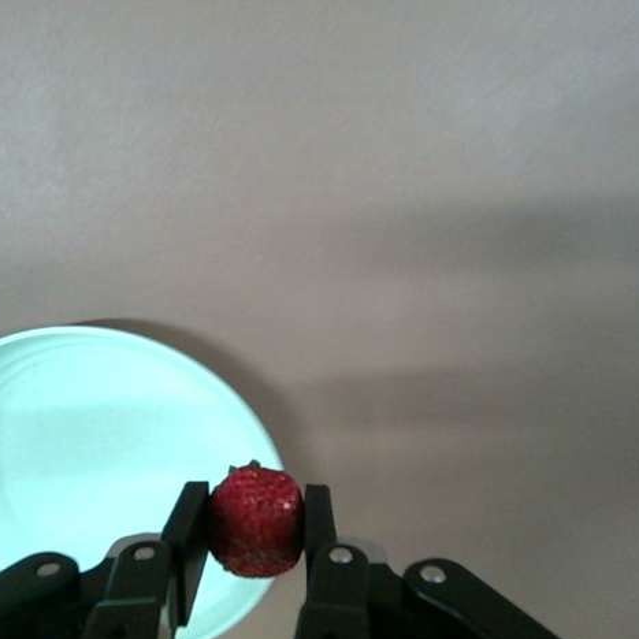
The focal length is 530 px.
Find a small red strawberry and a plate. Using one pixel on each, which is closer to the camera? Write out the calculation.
Small red strawberry: pixel (255, 506), depth ~ 15.2 cm
Plate: pixel (60, 438), depth ~ 27.9 cm
Compare the depths: 15.2 < 27.9
Closer to the camera: small red strawberry
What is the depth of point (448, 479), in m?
0.293
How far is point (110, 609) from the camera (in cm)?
9.1
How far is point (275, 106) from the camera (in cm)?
23.9
